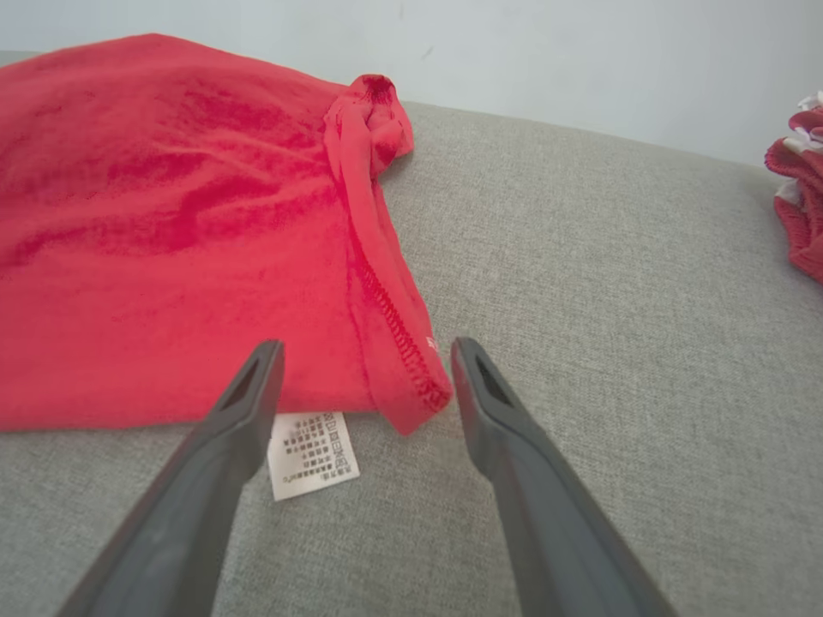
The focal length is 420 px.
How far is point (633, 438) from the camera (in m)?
0.137
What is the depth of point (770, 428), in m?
0.140
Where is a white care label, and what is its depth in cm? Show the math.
Pixel: (312, 452)
Edge pixels: (297, 414), (318, 490)
Span in the image = √((318 − 297)² + (490 − 414)²) = 79 px
Real span ≈ 2.6 cm
Distance = focal length × real span ÷ span in the image = 420 × 2.6 ÷ 79 = 13.8 cm
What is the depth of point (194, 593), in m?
0.062
